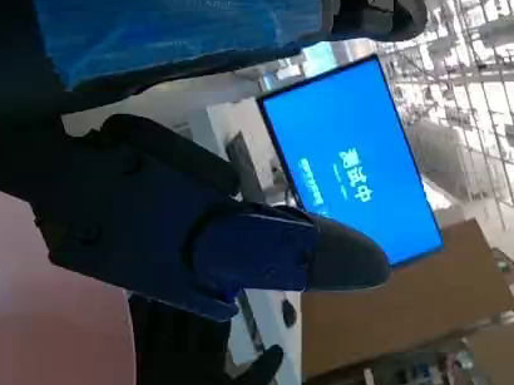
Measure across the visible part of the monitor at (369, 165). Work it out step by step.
Real size ≈ 34.4 cm
Endpoints: (296, 193), (410, 151)
Size in the image = √((410 - 296)² + (193 - 151)²) = 121 px
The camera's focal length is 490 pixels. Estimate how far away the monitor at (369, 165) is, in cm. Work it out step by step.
Distance from the camera = focal length · real size / size in the image = 490 · 34.4 / 121 = 139.3 cm
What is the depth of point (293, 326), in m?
1.372
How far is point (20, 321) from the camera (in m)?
0.330
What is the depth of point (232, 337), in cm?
124.5
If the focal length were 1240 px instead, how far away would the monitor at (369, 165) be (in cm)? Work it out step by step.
Distance from the camera = focal length · real size / size in the image = 1240 · 34.4 / 121 = 352.5 cm
